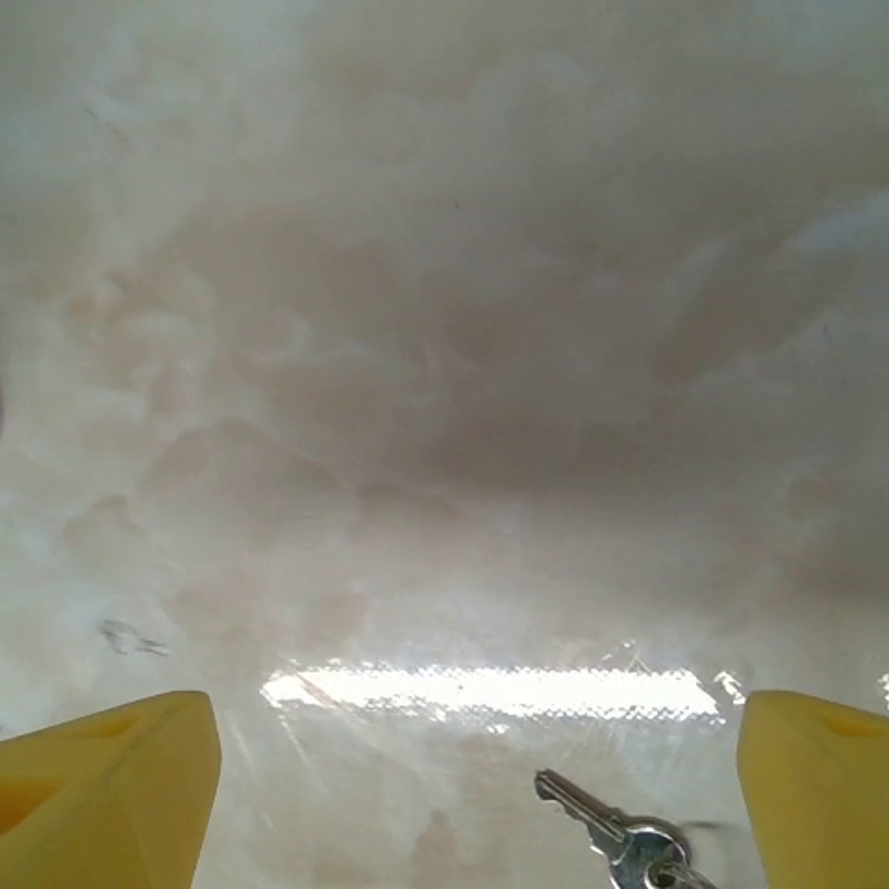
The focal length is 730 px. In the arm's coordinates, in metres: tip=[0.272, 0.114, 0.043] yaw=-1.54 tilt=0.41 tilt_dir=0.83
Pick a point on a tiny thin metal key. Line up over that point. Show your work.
Tiny thin metal key: pixel (613, 839)
Where the gripper would land: (537, 625)
Offset right in the picture ≈ 0.015 m
Offset up in the picture ≈ -0.038 m
Picture right, in the arm's axes = (cos(yaw), sin(yaw)) = (cos(-1.54), sin(-1.54)) = (0.031, -1.000)
Picture up, in the arm's axes = (-sin(yaw), cos(yaw)) = (1.000, 0.031)
Move = offset right × picture right + offset up × picture up = 0.015 × (0.031, -1.000) + (-0.038) × (1.000, 0.031) = (-0.038, -0.016) m
New position = tip + move = (0.272, 0.114) + (-0.038, -0.016) = (0.234, 0.098) m
Distance to move = √((-0.038)² + (-0.016)²) = 0.041 m
Lined up to begin with (within 0.02 m)? 0.041 ≥ 0.02, so no
